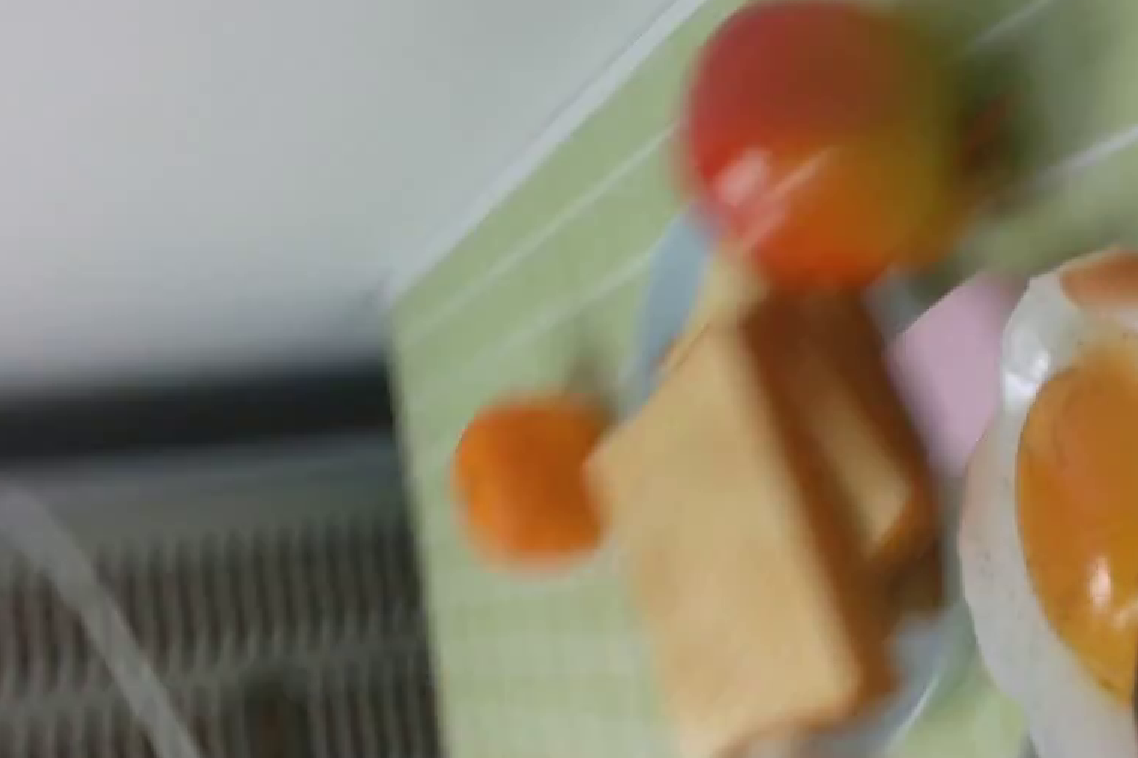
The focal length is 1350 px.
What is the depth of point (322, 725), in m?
0.976
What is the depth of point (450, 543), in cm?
77.5
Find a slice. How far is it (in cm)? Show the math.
Position in the image: (755, 592)
Endpoints: (674, 374), (799, 728)
Apparent span = √((799 − 674)² + (728 − 374)²) = 375 px
Actual span ≈ 10.4 cm
Depth = focal length × actual span ÷ apparent span = 1350 × 10.4 ÷ 375 = 37.4 cm
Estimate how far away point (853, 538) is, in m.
0.346
